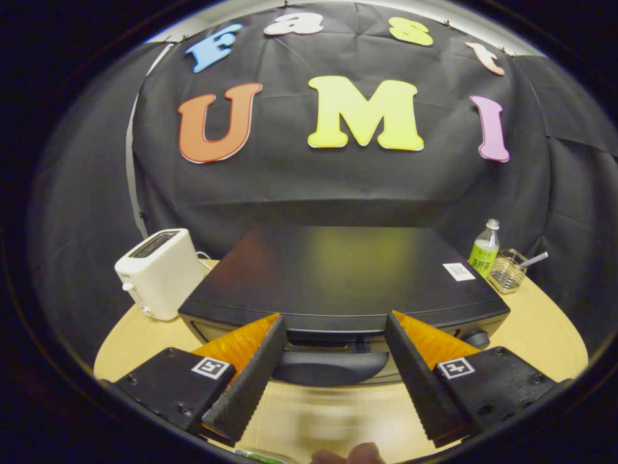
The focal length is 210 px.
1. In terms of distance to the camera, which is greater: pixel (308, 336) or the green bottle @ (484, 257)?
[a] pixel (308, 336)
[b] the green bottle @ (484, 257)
b
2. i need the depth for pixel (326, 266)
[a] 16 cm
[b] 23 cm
b
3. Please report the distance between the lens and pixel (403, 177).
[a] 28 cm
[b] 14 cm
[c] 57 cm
c
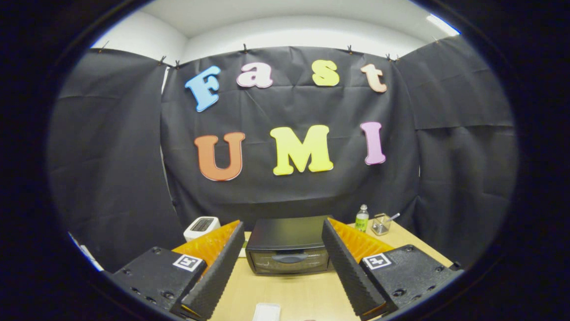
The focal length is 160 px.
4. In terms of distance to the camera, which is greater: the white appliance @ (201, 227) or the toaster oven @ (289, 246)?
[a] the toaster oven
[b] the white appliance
b
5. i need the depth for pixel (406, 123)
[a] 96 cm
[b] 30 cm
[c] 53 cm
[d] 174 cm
a
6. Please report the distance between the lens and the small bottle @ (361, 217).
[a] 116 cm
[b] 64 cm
b
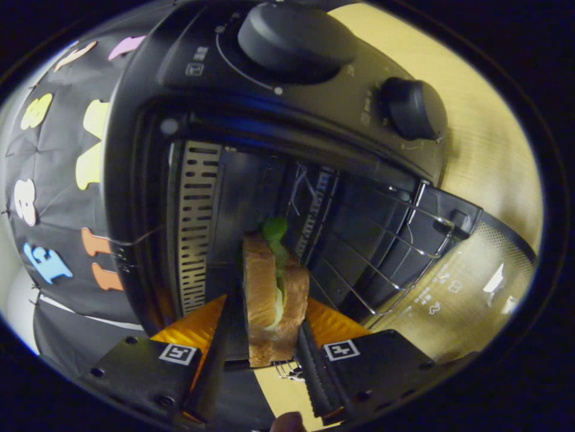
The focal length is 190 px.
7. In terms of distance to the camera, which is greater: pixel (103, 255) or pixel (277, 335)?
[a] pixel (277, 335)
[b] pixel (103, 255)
b
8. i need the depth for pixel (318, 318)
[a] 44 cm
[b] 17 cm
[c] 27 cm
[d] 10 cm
d
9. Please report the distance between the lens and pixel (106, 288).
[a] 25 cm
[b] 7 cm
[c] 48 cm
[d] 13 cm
c
